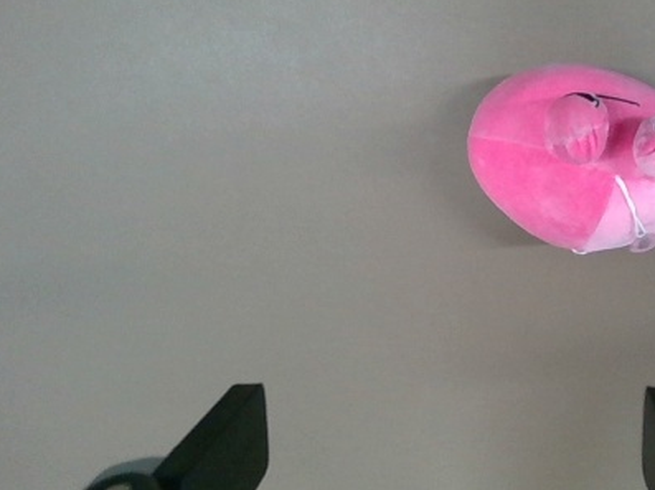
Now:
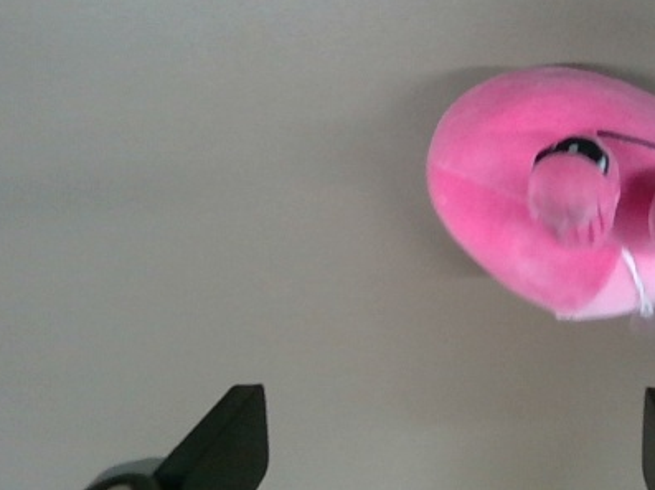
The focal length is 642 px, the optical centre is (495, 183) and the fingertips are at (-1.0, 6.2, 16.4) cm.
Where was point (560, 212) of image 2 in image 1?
[566, 132]
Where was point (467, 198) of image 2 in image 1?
[500, 157]
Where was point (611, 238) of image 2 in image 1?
[606, 164]
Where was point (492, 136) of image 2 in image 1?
[517, 106]
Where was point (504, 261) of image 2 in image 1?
[529, 205]
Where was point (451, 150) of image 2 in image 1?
[486, 122]
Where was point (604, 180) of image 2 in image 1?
[596, 110]
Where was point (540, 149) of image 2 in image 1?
[551, 103]
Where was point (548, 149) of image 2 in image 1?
[557, 100]
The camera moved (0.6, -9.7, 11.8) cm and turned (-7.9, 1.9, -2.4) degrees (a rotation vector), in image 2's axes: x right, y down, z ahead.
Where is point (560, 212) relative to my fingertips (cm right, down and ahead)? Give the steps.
Match in image 1: (566, 132)
Lens distortion: small
Corrected for the turn = (566, 132) rotated by (7.9, -1.9, 2.4) degrees = (550, 44)
Parallax in y = 44 - 212 = -168 px
Pixels from centre = 44 - 183 = -139 px
Depth = (focal length · move down - pixels from centre · move ahead) / parallax = (642 · (-9.7) - (-139) · 11.8) / (-168) = (-6227.4 - (-1640.2)) / (-168) = -4587.2 / (-168) = 27.3 cm
Right of the camera = (x - centre x) · depth / focal length = (560 - 495) · 27.3 / 642 = 2.8 cm
Down from the camera = (y - centre y) · depth / focal length = (212 - 183) · 27.3 / 642 = 1.2 cm
From the fingertips = (right, down, depth) - fingertips = (2.8, 1.2, 27.3) - (-1.0, 6.2, 16.4) = (3.8, -5.0, 10.9) cm
Would closing now pinch that exact spot? no
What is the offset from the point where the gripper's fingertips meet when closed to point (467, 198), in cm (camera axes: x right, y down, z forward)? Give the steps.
Match in image 1: (500, 157)
Lens distortion: small
Corrected for the turn = (500, 157) rotated by (7.9, -1.9, 2.4) degrees = (482, 67)
Parallax in y = 67 - 198 = -131 px
Pixels from centre = 67 - 183 = -116 px
Depth = (focal length · move down - pixels from centre · move ahead) / parallax = (642 · (-9.7) - (-116) · 11.8) / (-131) = (-6227.4 - (-1368.8)) / (-131) = -4858.6 / (-131) = 37.1 cm
Right of the camera = (x - centre x) · depth / focal length = (467 - 495) · 37.1 / 642 = -1.6 cm
Down from the camera = (y - centre y) · depth / focal length = (198 - 183) · 37.1 / 642 = 0.9 cm
From the fingertips = (right, down, depth) - fingertips = (-1.6, 0.9, 37.1) - (-1.0, 6.2, 16.4) = (-0.6, -5.3, 20.7) cm
Would closing now pinch that exact spot? no
